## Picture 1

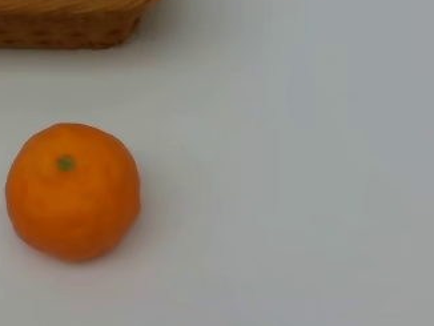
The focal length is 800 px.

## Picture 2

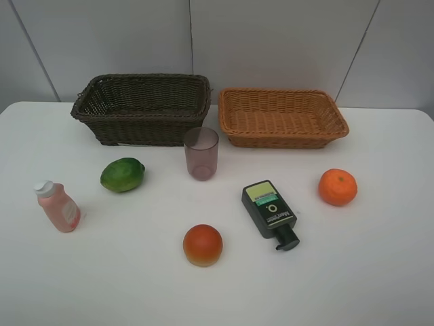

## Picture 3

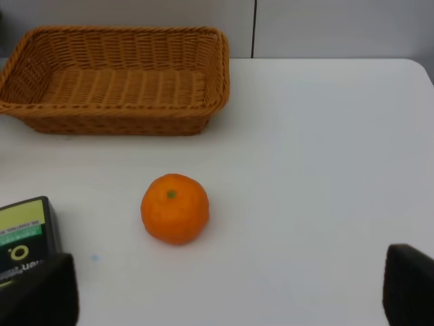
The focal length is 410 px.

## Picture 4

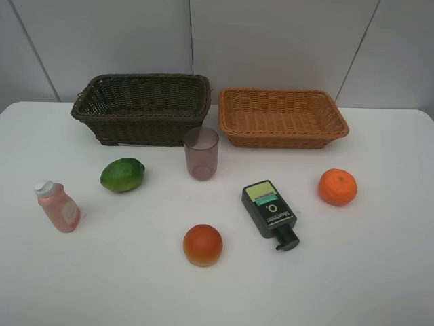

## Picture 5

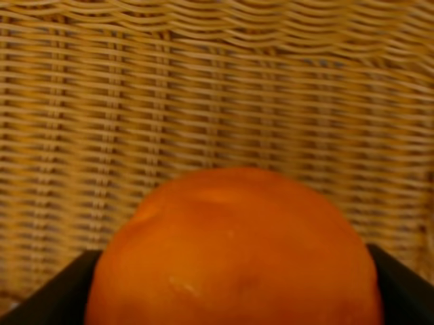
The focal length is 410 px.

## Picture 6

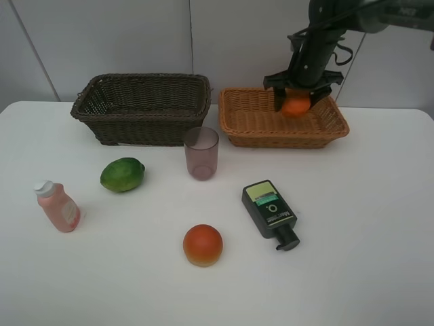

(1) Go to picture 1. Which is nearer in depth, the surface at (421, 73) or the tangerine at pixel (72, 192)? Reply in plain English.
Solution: Comparing how far the surface at (421, 73) and the tangerine at pixel (72, 192) are from the camera, the nearer is the tangerine at pixel (72, 192).
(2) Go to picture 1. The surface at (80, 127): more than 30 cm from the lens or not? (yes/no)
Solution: Yes.
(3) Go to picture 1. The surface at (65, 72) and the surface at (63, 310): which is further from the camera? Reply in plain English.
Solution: Given the surface at (65, 72) and the surface at (63, 310), the farther one from the lens is the surface at (65, 72).
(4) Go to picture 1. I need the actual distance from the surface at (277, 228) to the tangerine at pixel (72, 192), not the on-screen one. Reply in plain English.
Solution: The real-world distance between the surface at (277, 228) and the tangerine at pixel (72, 192) is approximately 12.5 cm.
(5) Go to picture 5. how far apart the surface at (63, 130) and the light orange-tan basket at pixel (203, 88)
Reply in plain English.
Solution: The actual distance between the surface at (63, 130) and the light orange-tan basket at pixel (203, 88) is close to 6.6 cm.
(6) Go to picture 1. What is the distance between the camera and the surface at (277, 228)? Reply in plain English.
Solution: The range from the camera to the surface at (277, 228) is 46.1 cm.
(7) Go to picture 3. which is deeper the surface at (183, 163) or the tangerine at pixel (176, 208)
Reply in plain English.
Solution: For the surface at (183, 163) versus the tangerine at pixel (176, 208), the deeper object is the surface at (183, 163).
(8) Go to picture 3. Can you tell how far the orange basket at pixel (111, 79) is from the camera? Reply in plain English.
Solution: The distance between the lens and the orange basket at pixel (111, 79) is 63.6 cm.
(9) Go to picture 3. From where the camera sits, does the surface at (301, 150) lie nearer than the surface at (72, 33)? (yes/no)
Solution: Yes.
